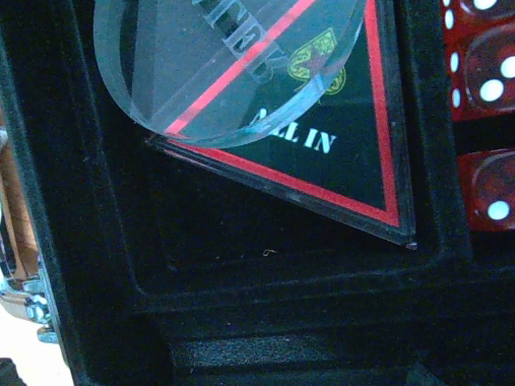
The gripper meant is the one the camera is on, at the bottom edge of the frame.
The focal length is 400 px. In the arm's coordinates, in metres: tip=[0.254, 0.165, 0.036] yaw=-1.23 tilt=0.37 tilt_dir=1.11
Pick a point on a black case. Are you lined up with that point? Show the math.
Black case: at (227, 362)
Where the gripper would land: (231, 344)
Offset right in the picture ≈ -0.001 m
Offset up in the picture ≈ -0.006 m
Picture right, in the arm's axes = (cos(yaw), sin(yaw)) = (cos(-1.23), sin(-1.23)) = (0.334, -0.942)
Picture up, in the arm's axes = (-sin(yaw), cos(yaw)) = (0.942, 0.334)
Move = offset right × picture right + offset up × picture up = -0.001 × (0.334, -0.942) + (-0.006) × (0.942, 0.334) = (-0.006, -0.001) m
Goal = tip + move = (0.254, 0.165) + (-0.006, -0.001) = (0.248, 0.164) m
Distance to move = √((-0.006)² + (-0.001)²) = 0.006 m
Lined up (within 0.02 m)? 0.006 < 0.02, so yes
